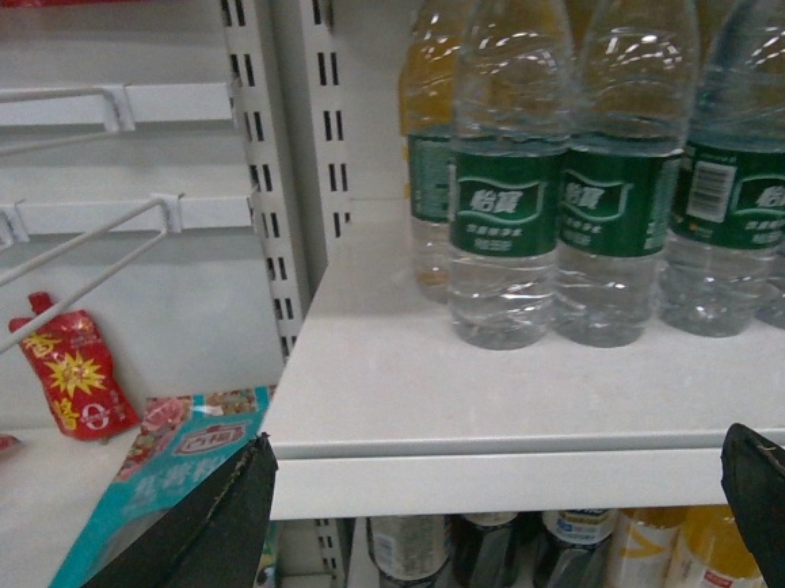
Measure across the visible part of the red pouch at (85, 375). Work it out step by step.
Physical size ≈ 8.4 cm
Edges: (45, 395), (113, 363)
Size in the image = √((113 − 45)² + (395 − 363)²) = 75 px
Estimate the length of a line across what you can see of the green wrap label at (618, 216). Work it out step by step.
Physical size ≈ 5.3 cm
Edges: (617, 256), (620, 156)
Size in the image = √((620 − 617)² + (256 − 156)²) = 100 px
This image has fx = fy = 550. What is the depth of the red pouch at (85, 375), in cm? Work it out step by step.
Depth = focal length × physical size ÷ size in the image = 550 × 8.4 ÷ 75 = 61.6 cm
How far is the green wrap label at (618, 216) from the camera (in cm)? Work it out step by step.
Depth = focal length × physical size ÷ size in the image = 550 × 5.3 ÷ 100 = 29.1 cm
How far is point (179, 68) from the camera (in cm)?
47.9
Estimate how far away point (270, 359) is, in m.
0.635
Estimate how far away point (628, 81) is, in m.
0.263
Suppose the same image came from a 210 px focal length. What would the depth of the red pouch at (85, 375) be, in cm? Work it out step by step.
Depth = focal length × physical size ÷ size in the image = 210 × 8.4 ÷ 75 = 23.5 cm
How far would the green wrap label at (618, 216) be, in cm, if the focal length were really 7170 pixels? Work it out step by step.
Depth = focal length × physical size ÷ size in the image = 7170 × 5.3 ÷ 100 = 380.0 cm
